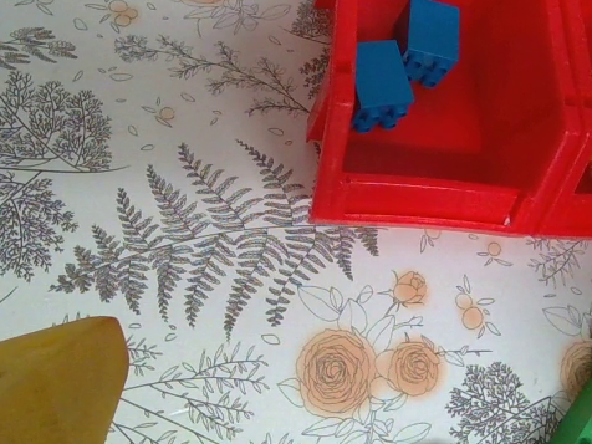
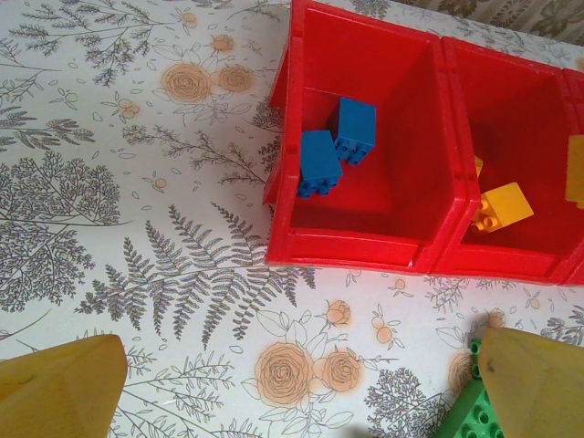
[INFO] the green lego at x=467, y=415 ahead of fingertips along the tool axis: 9.0 centimetres.
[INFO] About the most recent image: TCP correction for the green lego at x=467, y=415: Right by 11.7 centimetres, down by 15.5 centimetres.
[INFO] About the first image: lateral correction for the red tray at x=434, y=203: Right.
